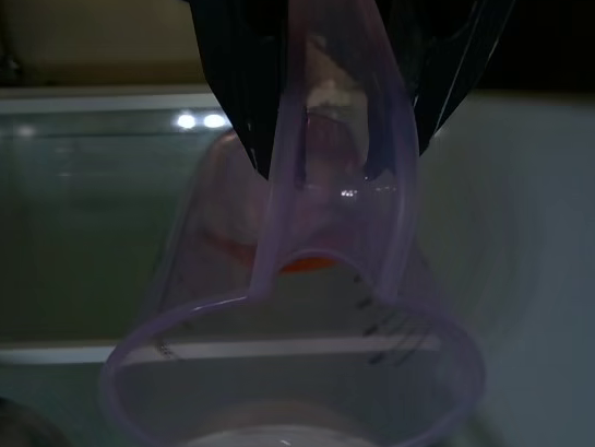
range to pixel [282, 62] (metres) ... 0.068
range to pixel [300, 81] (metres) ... 0.077
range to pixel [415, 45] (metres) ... 0.069
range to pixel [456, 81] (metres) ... 0.072
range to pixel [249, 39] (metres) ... 0.065
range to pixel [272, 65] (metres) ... 0.068
